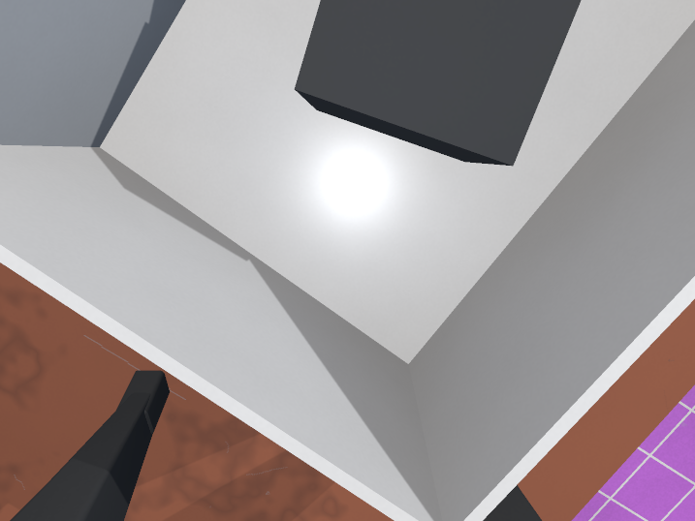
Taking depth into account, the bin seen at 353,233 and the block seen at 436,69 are 58 millimeters apart.
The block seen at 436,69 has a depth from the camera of 84 millimeters.
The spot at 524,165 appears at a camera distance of 128 millimeters.
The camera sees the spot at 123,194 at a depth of 114 millimeters.
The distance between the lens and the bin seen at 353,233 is 134 millimeters.
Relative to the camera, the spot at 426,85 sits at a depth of 85 millimeters.
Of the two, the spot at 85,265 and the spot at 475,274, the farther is the spot at 475,274.
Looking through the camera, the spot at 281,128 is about 128 millimeters away.
